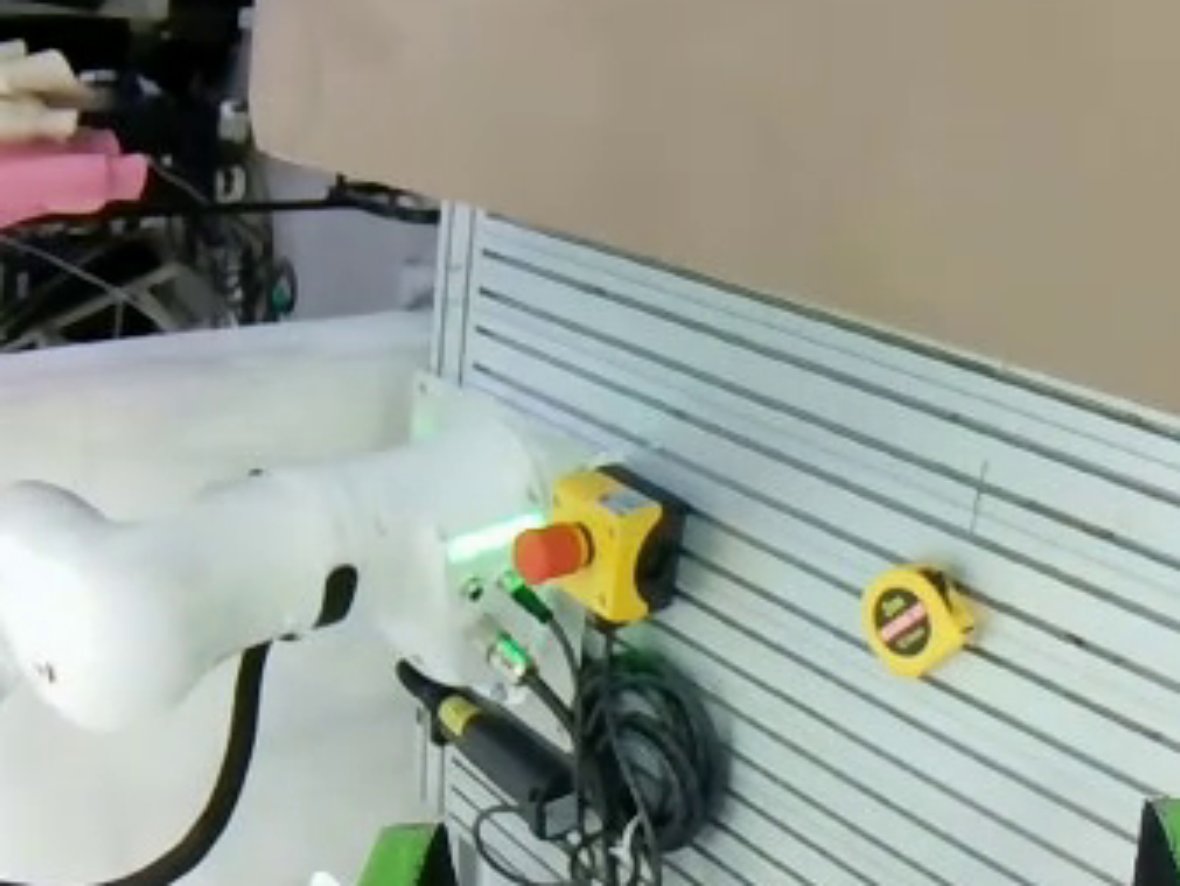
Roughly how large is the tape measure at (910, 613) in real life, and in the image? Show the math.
Actual size: about 5.8 cm
Edges: (882, 573), (942, 659)
Size in pixels = sqrt((942 - 882)^2 + (659 - 573)^2) = 105 px
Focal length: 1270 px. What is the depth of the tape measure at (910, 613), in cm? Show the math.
Depth = focal length * actual size / size in pixels = 1270 * 5.8 / 105 = 70.2 cm
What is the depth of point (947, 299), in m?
0.497
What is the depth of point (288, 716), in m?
2.034
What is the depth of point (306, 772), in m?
2.079
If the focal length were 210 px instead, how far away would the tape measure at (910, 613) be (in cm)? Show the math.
Depth = focal length * actual size / size in pixels = 210 * 5.8 / 105 = 11.6 cm
